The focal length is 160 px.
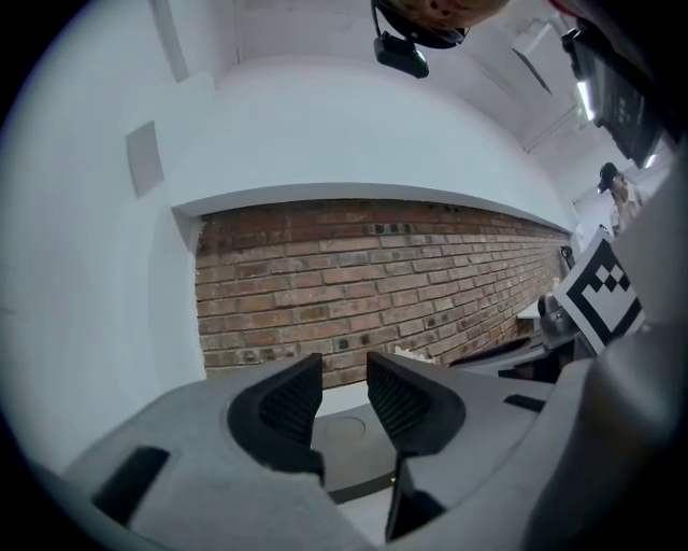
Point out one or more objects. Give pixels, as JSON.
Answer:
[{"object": "box", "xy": [347, 439]}]

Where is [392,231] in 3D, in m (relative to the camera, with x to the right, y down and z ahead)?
(0.200, -0.178, 0.658)

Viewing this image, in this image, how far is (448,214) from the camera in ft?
2.48

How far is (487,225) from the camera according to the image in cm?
82.4

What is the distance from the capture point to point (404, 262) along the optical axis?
0.64 metres

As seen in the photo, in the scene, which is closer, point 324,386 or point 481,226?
point 324,386

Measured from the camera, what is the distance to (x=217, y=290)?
19.06 inches

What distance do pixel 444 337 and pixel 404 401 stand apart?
71.3cm

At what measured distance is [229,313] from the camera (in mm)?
478

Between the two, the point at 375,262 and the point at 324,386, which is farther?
the point at 375,262

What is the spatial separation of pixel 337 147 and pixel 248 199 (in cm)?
36.3

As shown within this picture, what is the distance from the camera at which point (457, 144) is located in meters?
0.70

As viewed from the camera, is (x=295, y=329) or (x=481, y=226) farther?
(x=481, y=226)

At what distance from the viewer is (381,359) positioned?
0.09 m

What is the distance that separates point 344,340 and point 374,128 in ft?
2.90

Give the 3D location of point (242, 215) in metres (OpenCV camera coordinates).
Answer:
(-0.402, -0.228, 0.551)

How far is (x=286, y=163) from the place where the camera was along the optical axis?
1.494 ft

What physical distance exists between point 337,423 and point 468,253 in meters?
0.91
